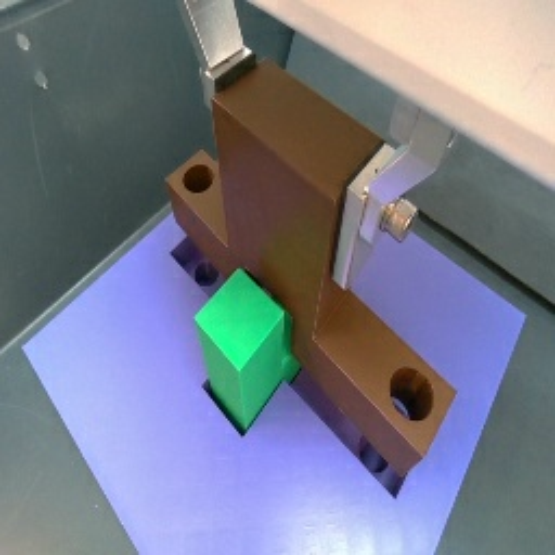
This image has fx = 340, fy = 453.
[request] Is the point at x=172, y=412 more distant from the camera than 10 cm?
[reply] yes
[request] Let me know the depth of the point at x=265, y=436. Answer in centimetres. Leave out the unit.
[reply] 18.4
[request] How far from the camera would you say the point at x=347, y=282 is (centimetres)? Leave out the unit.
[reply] 12.9
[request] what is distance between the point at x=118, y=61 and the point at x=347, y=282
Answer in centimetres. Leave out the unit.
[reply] 24.6
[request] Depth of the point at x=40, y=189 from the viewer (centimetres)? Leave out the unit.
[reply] 25.5
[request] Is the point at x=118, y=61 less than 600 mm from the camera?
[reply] yes
